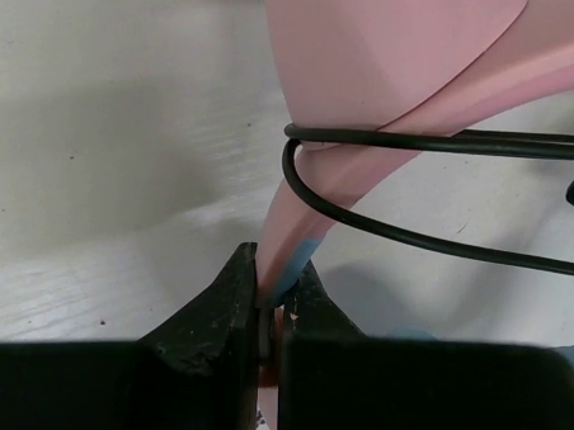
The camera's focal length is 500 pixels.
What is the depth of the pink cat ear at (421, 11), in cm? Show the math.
Physical span: about 4.3 cm
Opposite edges: (267, 11), (520, 11)
Span in the image = 520 - 267 = 253 px
Distance from the camera = focal length * physical span / span in the image = 500 * 4.3 / 253 = 8.5 cm
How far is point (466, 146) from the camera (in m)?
0.085
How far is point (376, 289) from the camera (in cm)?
22.1
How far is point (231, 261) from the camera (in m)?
0.132
